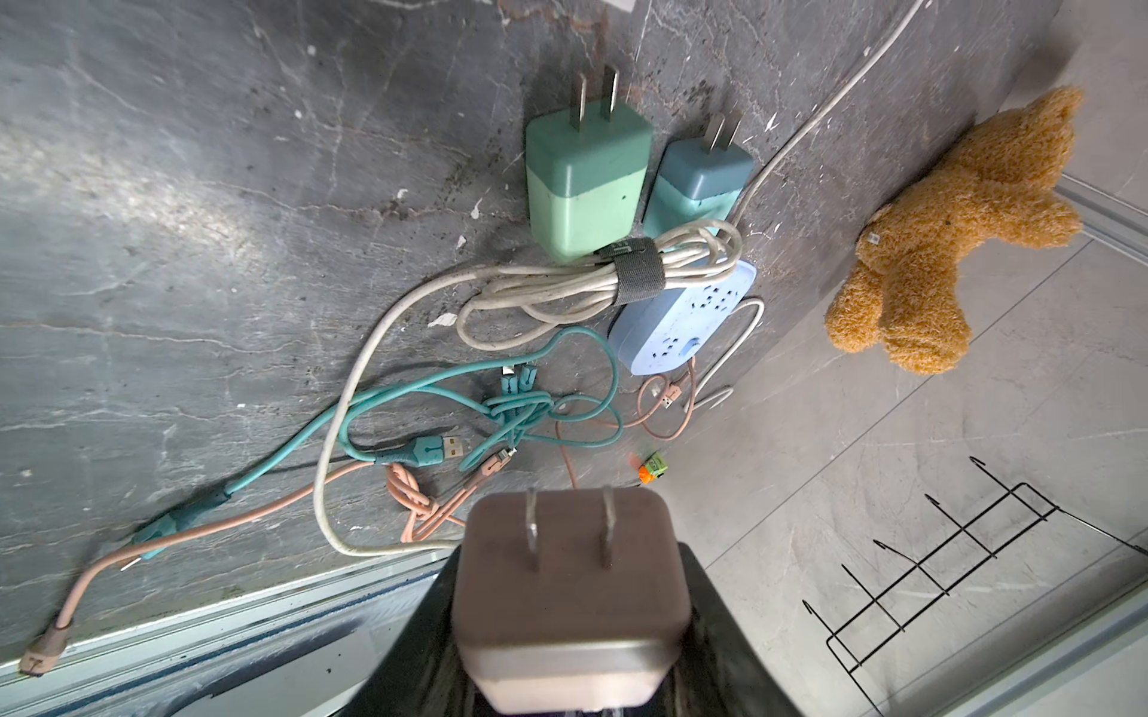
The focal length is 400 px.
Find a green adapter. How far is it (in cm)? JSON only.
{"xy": [588, 145], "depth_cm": 13.2}
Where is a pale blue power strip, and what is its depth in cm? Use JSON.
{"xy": [663, 327], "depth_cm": 25.3}
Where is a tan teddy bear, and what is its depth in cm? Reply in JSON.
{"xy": [986, 195], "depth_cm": 41.9}
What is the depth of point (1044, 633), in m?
0.502
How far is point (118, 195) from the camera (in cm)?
9.3
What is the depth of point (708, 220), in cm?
19.2
